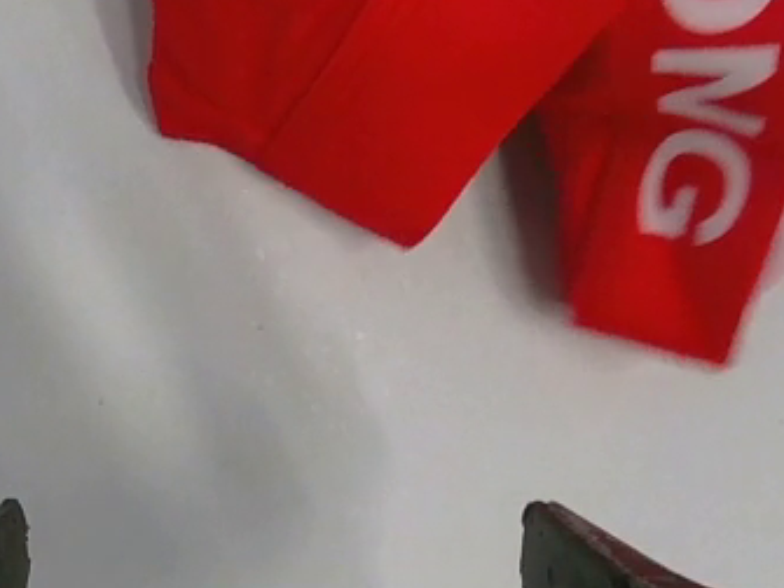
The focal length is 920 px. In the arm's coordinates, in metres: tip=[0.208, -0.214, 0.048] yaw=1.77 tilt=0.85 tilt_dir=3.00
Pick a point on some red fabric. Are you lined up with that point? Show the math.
Red fabric: at (370, 15)
Spot straight below the gripper: (203, 492)
Offset right in the image ≈ 0.018 m
Offset up in the image ≈ 0.083 m
Image right, in the arm's axes = (cos(yaw), sin(yaw)) = (cos(1.77), sin(1.77)) = (-0.198, 0.980)
Image up, in the arm's axes = (-sin(yaw), cos(yaw)) = (-0.980, -0.198)
Move = offset right · image right + offset up · image up = 0.018 · (-0.198, 0.980) + 0.083 · (-0.980, -0.198) = (-0.085, 0.001) m
Target = tip + move = (0.208, -0.214) + (-0.085, 0.001) = (0.123, -0.213) m
Distance to move = √((-0.085)² + 0.001²) = 0.085 m
Lined up (within 0.02 m)? 0.085 ≥ 0.02, so no
